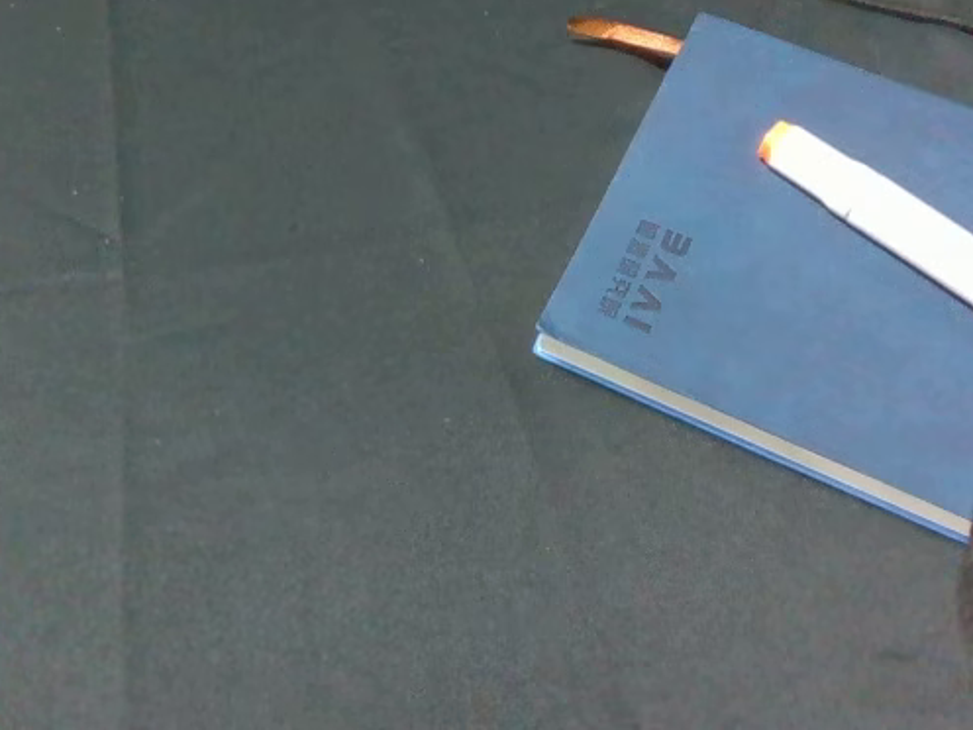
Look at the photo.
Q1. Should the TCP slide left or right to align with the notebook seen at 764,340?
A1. right

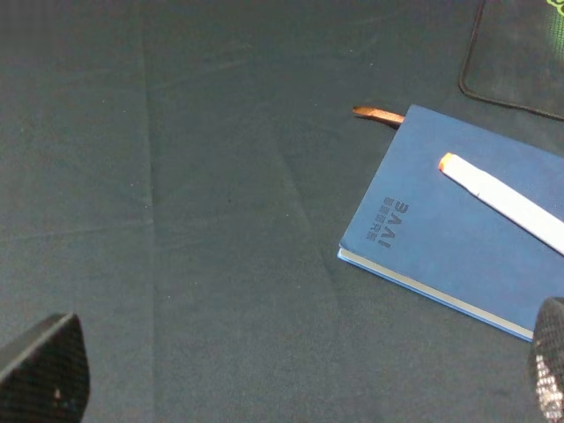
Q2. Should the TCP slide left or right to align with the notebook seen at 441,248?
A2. right

